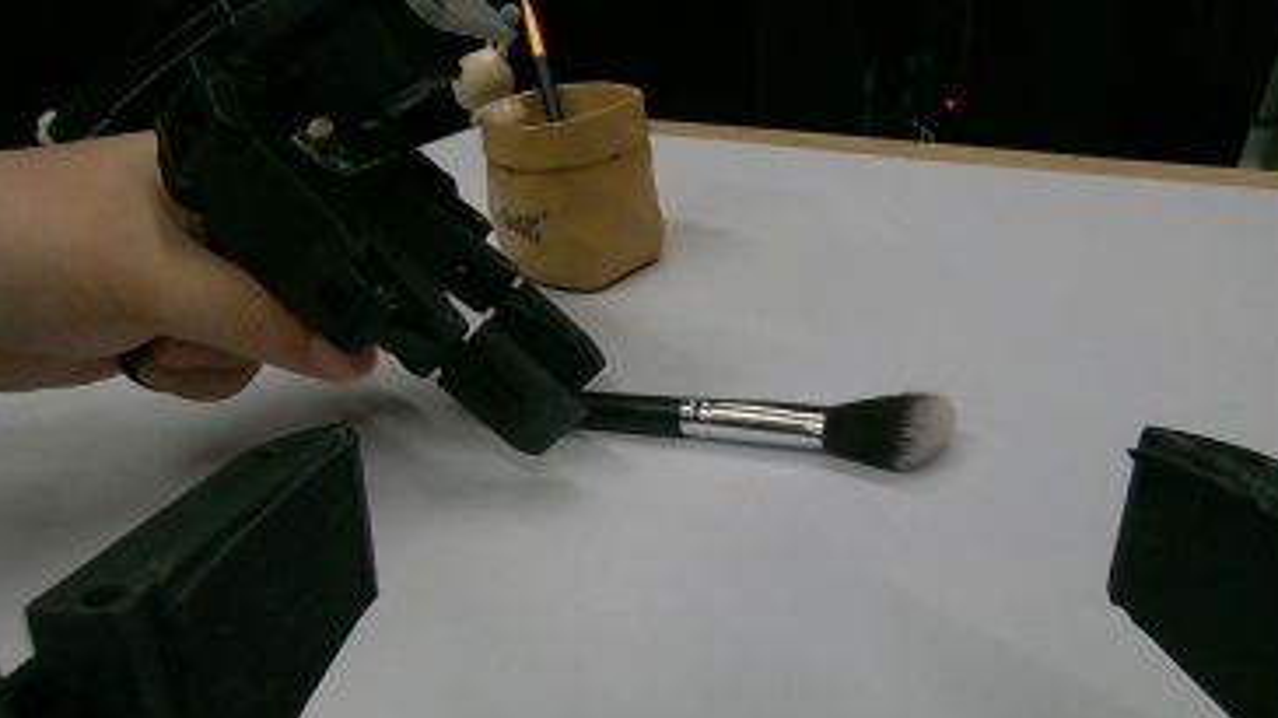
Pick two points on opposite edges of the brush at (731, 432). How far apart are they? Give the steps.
Real size ≈ 10.7 cm
Edge pixels: (607, 432), (950, 432)
Apparent size = 950 - 607 = 343 px
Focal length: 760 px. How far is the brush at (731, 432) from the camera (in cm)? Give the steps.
Distance from the camera = focal length × real size / apparent size = 760 × 10.7 / 343 = 23.7 cm
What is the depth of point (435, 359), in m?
0.210
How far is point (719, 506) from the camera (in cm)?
21.7
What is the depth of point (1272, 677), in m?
0.072
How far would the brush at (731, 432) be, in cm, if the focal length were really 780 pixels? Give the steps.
Distance from the camera = focal length × real size / apparent size = 780 × 10.7 / 343 = 24.3 cm
